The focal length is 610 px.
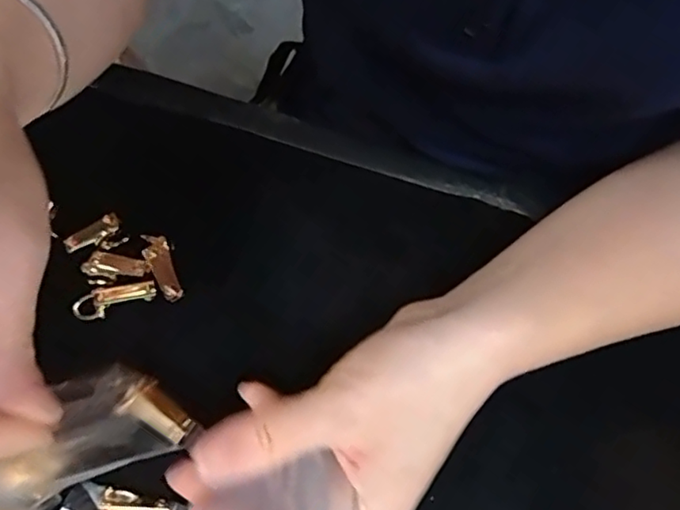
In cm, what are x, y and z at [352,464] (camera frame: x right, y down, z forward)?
(0.5, 8.0, 23.2)

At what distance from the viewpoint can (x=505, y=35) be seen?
0.751ft

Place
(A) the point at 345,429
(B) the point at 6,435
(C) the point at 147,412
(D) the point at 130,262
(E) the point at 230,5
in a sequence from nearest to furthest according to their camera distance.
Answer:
1. (B) the point at 6,435
2. (A) the point at 345,429
3. (C) the point at 147,412
4. (D) the point at 130,262
5. (E) the point at 230,5

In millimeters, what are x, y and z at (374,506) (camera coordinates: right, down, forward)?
(13, 95, 232)

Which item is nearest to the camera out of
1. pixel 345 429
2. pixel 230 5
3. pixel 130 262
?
pixel 345 429

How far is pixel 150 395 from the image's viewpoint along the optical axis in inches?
10.28

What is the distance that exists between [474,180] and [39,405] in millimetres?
239

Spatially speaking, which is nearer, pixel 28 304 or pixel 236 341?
pixel 28 304

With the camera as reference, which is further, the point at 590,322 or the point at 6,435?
the point at 590,322

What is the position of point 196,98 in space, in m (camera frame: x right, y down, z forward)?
(-0.082, -0.089, 0.349)

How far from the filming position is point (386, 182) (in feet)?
1.097

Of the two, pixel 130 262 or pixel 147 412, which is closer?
pixel 147 412

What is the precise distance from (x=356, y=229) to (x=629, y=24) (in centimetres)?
16.4

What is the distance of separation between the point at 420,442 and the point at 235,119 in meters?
0.210

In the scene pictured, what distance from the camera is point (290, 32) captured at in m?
1.243

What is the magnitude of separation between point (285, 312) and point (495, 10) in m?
0.180

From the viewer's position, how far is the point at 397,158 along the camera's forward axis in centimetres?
34.4

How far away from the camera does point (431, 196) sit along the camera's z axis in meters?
0.330

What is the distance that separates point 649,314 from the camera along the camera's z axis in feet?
0.852

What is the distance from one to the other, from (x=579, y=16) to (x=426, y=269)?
0.486ft

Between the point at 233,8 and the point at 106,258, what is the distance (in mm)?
1037

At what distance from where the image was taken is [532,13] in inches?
8.61

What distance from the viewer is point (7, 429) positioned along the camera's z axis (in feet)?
0.583
